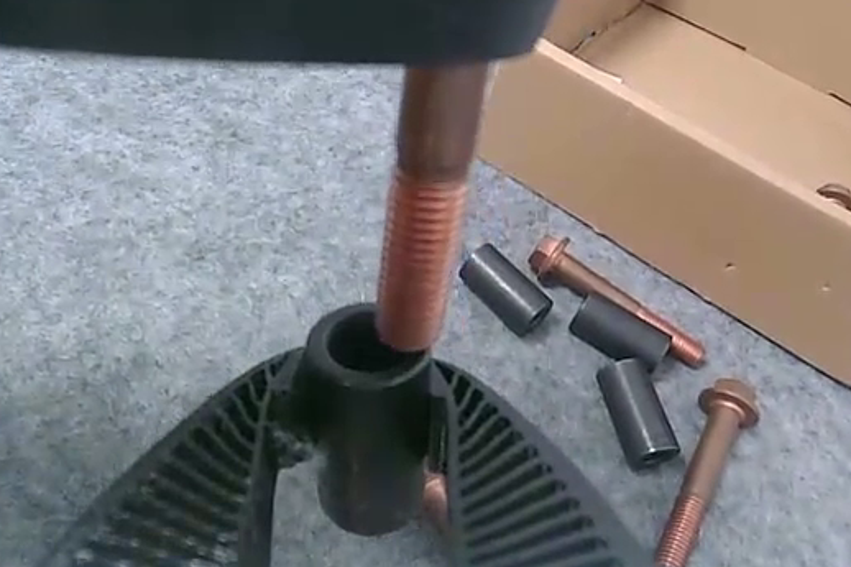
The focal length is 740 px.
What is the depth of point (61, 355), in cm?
24.8
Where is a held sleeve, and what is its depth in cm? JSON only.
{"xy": [365, 421], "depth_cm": 11.2}
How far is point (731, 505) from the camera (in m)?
0.25
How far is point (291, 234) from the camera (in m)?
0.29
